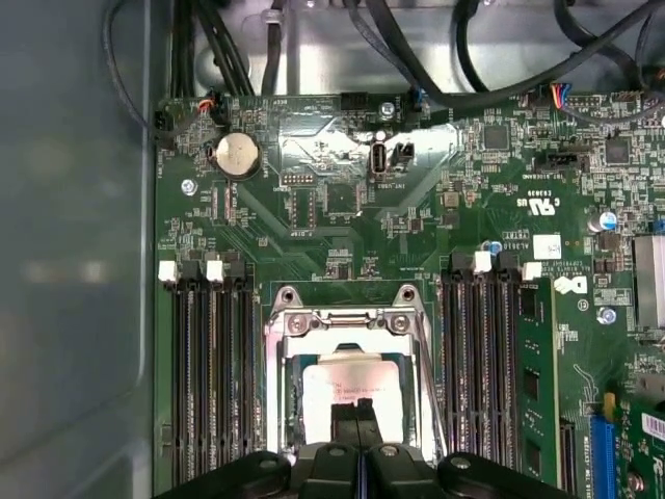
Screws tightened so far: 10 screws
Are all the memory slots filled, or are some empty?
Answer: Some of the memory slots are empty.
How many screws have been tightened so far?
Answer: So far, 10 screws have been tightened.
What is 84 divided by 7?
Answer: 12
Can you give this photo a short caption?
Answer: Gripper over a server motherboard's processor socket
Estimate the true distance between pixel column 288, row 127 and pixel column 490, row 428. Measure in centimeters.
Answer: 16.8 centimetres
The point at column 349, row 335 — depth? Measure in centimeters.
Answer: 18.5 centimetres
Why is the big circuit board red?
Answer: It's green, not red.
